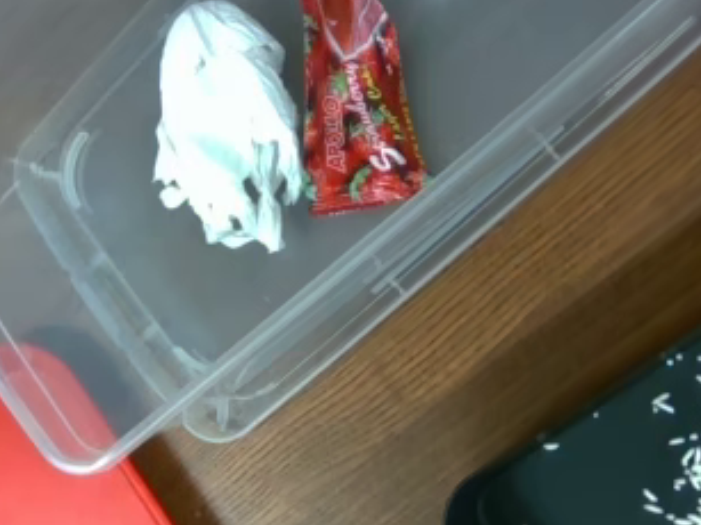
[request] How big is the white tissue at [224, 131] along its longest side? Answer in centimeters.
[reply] 10.1
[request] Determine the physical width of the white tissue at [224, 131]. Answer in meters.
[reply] 0.062
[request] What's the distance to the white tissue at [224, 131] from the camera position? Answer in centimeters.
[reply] 32.1
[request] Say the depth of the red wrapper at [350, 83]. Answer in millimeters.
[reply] 313
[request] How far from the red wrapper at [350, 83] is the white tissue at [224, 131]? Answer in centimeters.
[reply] 5.8
